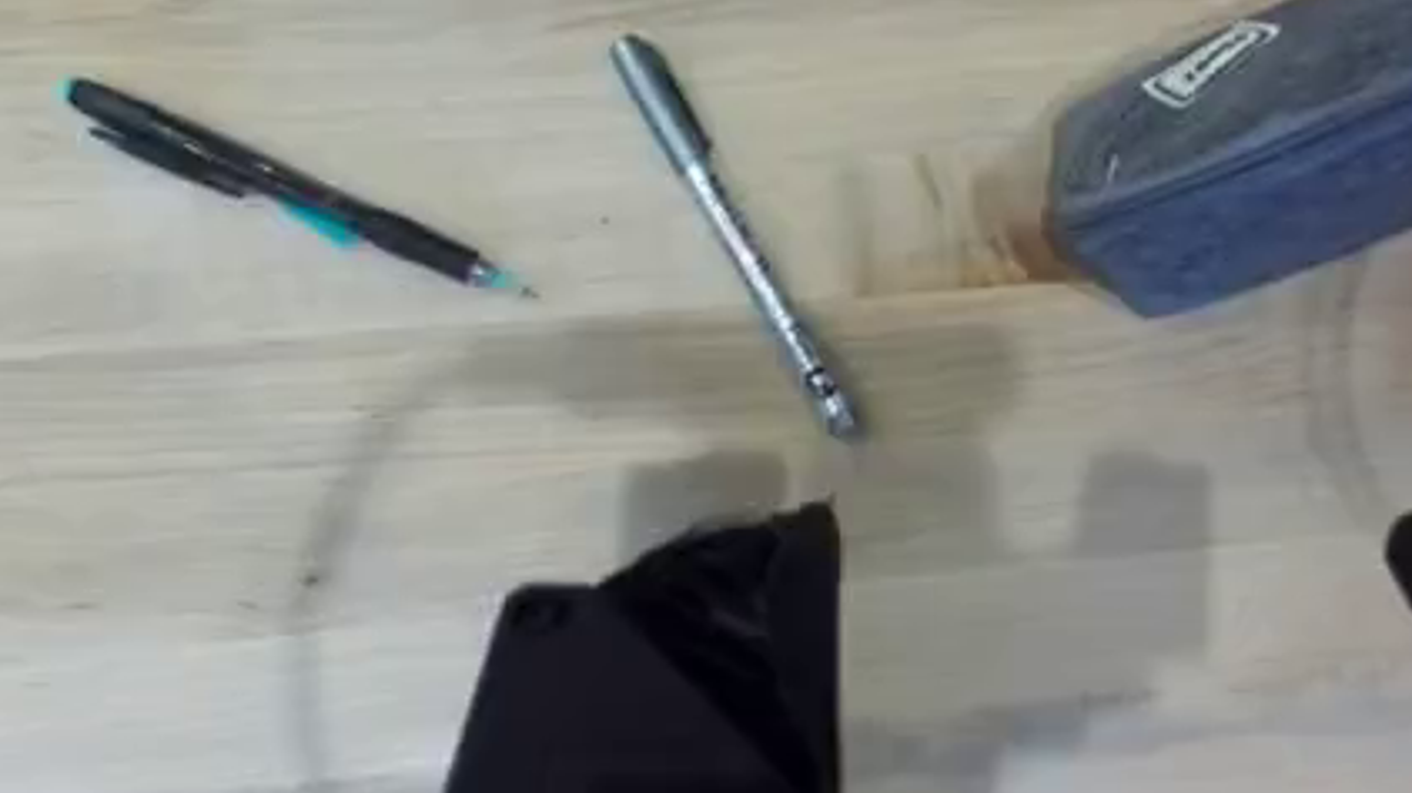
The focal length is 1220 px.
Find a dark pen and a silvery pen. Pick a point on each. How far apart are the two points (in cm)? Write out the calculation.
Dark pen: at (286, 179), depth ~ 37.3 cm
Silvery pen: at (737, 232), depth ~ 38.6 cm
Difference in the image plane ~ 13.8 cm
Depth difference = 38.6 - 37.3 = 1.3 cm
Straight-line distance = sqrt(difference in the image plane**2 + depth difference**2) = sqrt(13.8**2 + 1.3**2) = 13.9 cm
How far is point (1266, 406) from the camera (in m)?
0.410
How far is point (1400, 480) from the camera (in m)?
0.415
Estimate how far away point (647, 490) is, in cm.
39.0
